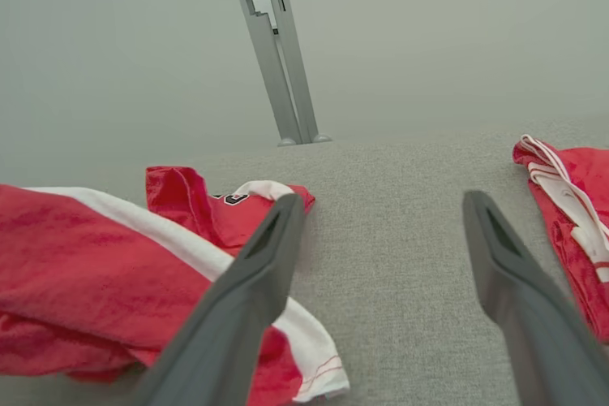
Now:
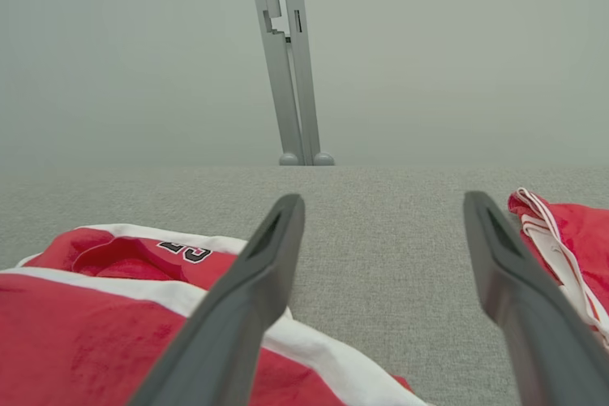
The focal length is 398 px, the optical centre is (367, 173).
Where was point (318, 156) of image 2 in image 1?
[316, 138]
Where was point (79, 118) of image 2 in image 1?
[73, 125]
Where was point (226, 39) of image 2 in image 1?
[210, 27]
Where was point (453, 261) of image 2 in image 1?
[461, 216]
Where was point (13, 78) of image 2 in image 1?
[2, 91]
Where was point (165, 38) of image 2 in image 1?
[148, 33]
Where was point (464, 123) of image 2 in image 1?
[461, 88]
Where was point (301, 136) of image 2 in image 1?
[297, 121]
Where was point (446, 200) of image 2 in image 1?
[449, 160]
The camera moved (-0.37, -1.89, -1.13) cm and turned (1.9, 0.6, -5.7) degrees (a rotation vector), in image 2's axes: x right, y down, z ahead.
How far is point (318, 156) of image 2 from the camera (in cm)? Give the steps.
Same point in image 1: (316, 138)
Lens distortion: small
Without the rotation = (316, 138) rotated by (-1.9, -0.6, 5.7) degrees = (315, 146)
Shift in y = 146 - 156 = -10 px
Pixels from centre = 146 - 173 = -27 px
Depth = (focal length * move down - pixels from centre * move ahead) / shift = (398 * (-1.89) - (-27) * (-1.13)) / (-10) = (-752.22 - 30.51) / (-10) = -782.73 / (-10) = 78.3 cm
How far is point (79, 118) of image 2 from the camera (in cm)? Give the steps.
Same point in image 1: (73, 125)
Lens distortion: small
Without the rotation = (73, 125) rotated by (-1.9, -0.6, 5.7) degrees = (74, 109)
Shift in y = 109 - 118 = -9 px, too small to triangulate
Depth by eye ≈ 78.2 cm
